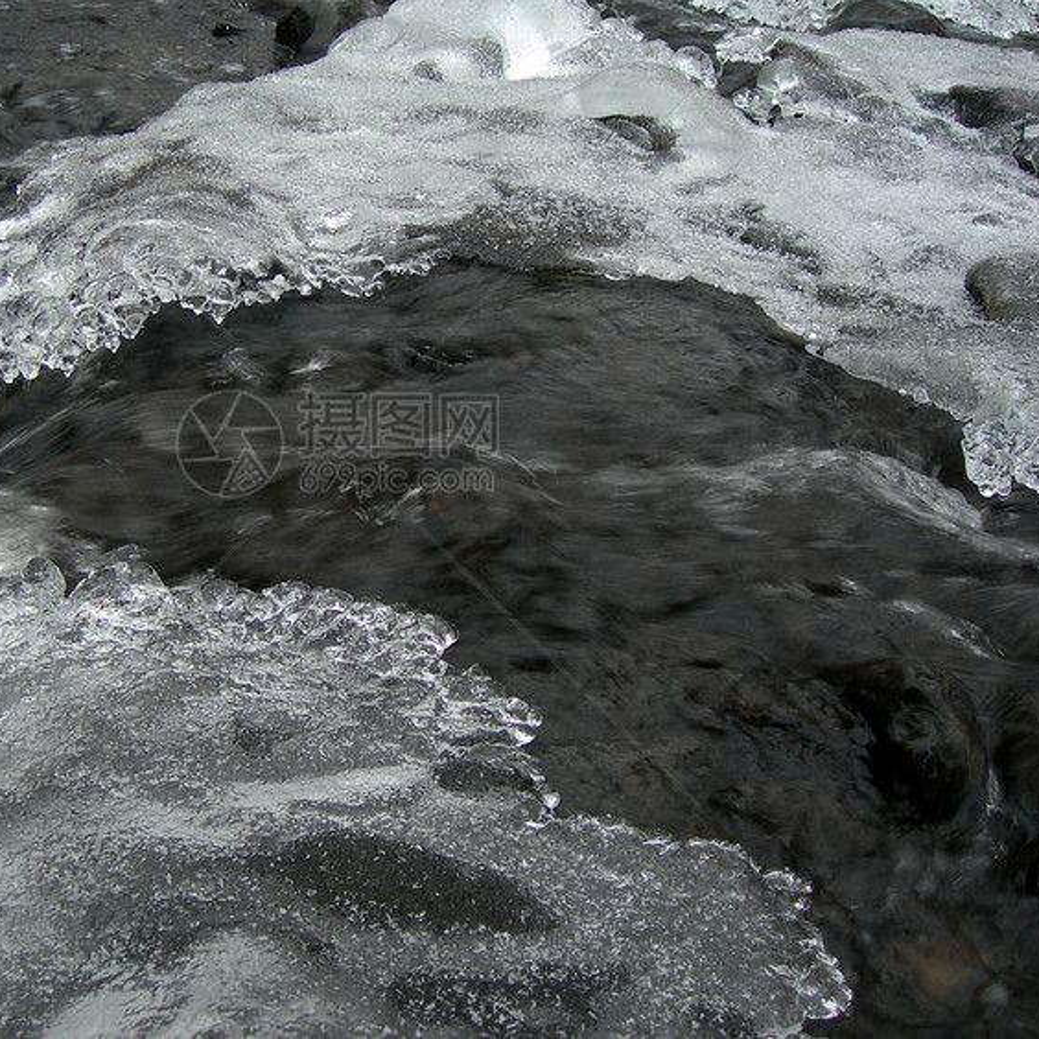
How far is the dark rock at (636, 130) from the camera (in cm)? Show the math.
Edge pixels: (607, 115), (670, 148)
True size ≈ 24.1 cm
Size in the image = √((670 − 607)² + (148 − 115)²) = 71 px
Focal length ≈ 1240 px
Depth = focal length × true size ÷ size in the image = 1240 × 24.1 ÷ 71 = 420.9 cm
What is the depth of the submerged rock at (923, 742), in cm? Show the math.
Edge pixels: (892, 661), (949, 821)
True size ≈ 27.0 cm
Size in the image = √((949 − 892)² + (821 − 661)²) = 170 px
Depth = focal length × true size ÷ size in the image = 1240 × 27.0 ÷ 170 = 196.9 cm
